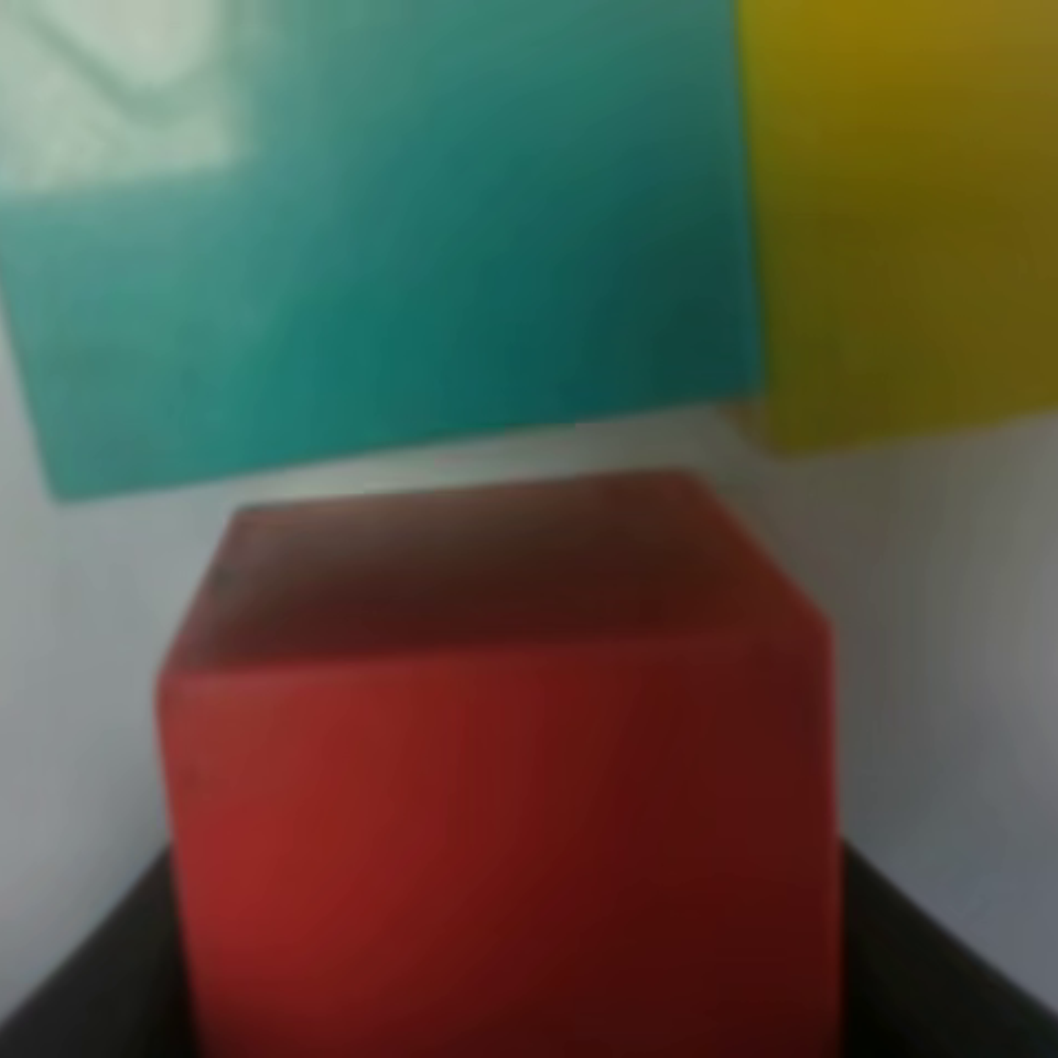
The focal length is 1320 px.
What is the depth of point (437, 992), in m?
0.085
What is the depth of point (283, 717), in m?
0.080
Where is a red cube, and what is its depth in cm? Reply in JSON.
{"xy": [494, 739], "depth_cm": 8.1}
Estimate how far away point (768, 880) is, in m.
0.084
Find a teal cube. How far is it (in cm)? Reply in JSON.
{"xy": [294, 230], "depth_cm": 8.9}
